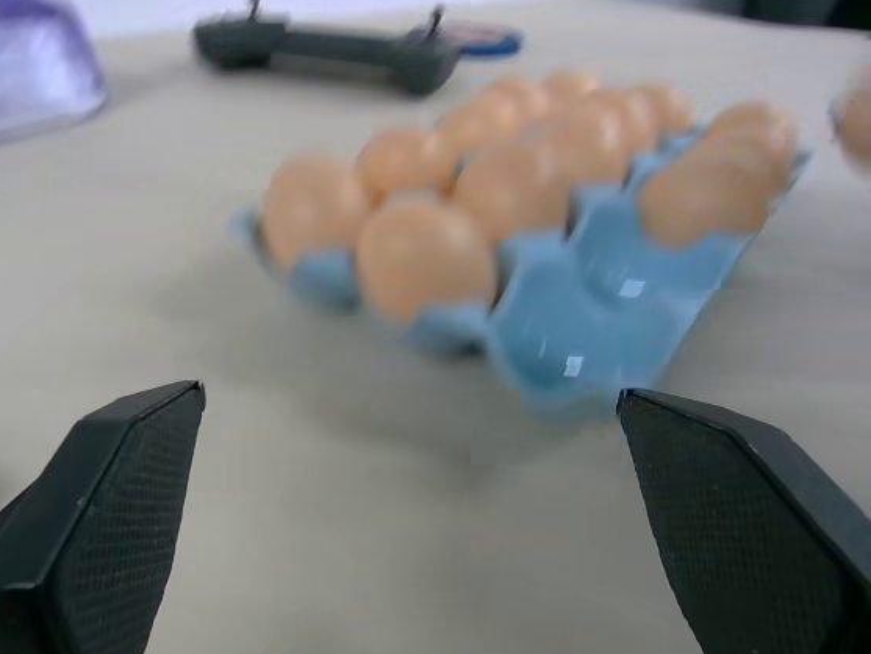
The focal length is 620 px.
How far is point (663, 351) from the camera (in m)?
0.17
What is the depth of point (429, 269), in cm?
17.1
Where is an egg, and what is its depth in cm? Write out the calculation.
Location: (424, 255)
Opposite edges: (359, 274), (486, 242)
Apparent size = √((486 − 359)² + (274 − 242)²) = 131 px
Real size ≈ 3.8 cm
Distance = focal length × real size ÷ apparent size = 620 × 3.8 ÷ 131 = 18.0 cm
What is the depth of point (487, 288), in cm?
17.8
